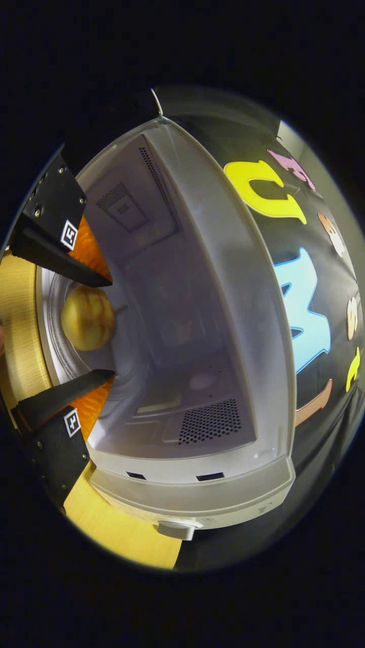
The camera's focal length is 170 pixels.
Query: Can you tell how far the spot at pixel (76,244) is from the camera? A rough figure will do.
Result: 75 mm
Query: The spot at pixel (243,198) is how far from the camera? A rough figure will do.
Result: 332 mm
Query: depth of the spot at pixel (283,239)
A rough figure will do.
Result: 322 mm
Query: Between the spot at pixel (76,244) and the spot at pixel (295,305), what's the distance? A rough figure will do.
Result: 497 mm
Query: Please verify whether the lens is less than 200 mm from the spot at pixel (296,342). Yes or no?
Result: no
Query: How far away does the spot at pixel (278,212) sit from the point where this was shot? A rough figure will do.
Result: 314 mm
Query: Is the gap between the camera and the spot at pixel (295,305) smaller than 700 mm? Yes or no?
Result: yes
